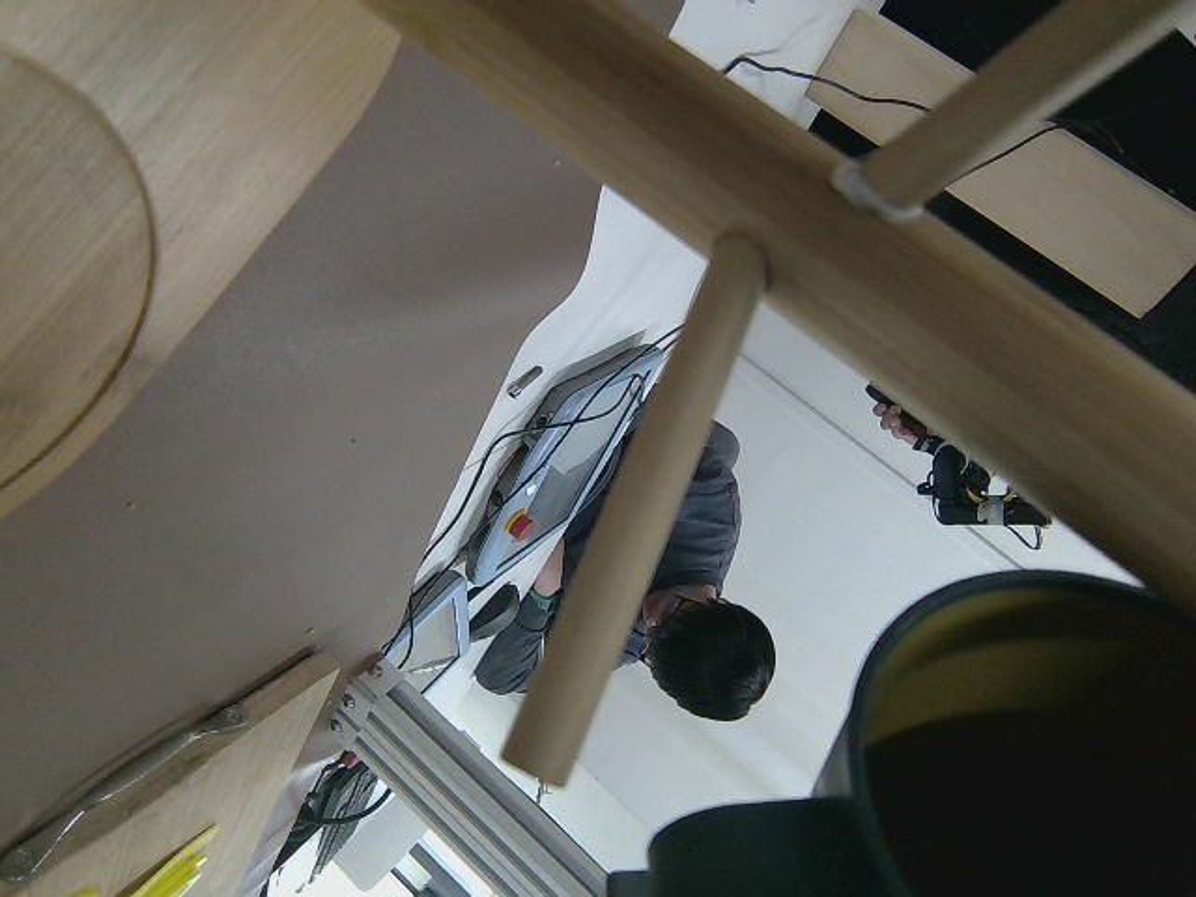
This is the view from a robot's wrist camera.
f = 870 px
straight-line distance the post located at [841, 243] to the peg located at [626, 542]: 52 mm
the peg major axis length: 80 mm
